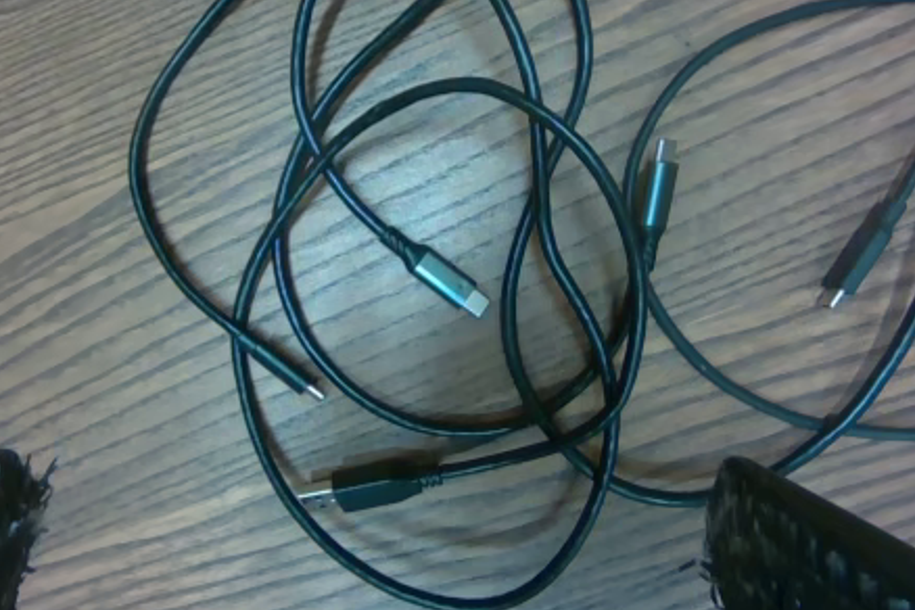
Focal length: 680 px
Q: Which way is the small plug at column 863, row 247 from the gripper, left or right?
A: The small plug at column 863, row 247? right.
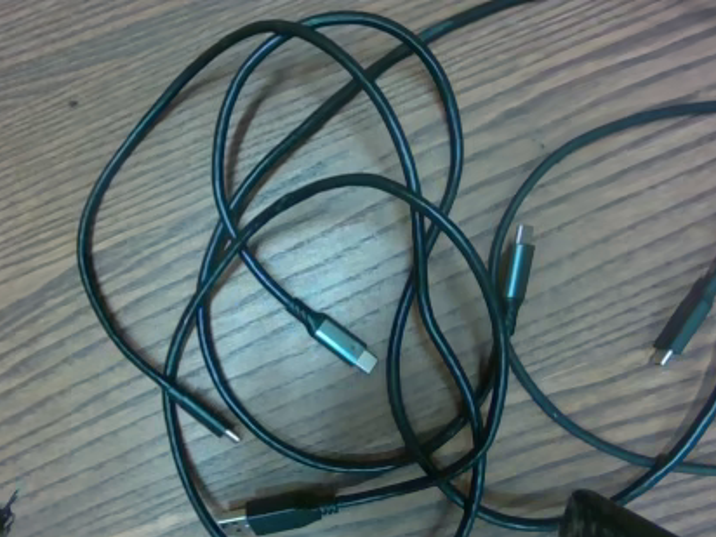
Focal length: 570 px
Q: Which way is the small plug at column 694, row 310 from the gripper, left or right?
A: The small plug at column 694, row 310? right.
